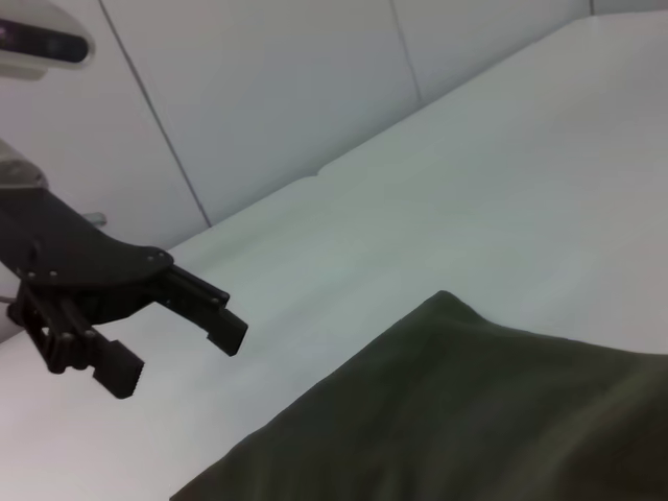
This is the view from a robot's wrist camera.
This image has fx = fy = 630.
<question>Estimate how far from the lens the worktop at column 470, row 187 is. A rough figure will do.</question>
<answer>67 centimetres, roughly.</answer>
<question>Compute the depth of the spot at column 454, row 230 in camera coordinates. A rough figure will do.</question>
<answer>I'd say 60 centimetres.</answer>
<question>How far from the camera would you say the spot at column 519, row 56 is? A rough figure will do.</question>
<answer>Approximately 102 centimetres.</answer>
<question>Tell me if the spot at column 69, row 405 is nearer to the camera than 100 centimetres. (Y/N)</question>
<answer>Y</answer>
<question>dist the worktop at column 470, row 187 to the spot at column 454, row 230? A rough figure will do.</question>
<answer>About 9 centimetres, straight-line.</answer>
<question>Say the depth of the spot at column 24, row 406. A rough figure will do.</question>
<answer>Maybe 58 centimetres.</answer>
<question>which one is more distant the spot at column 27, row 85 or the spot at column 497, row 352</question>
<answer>The spot at column 27, row 85 is the farther one.</answer>
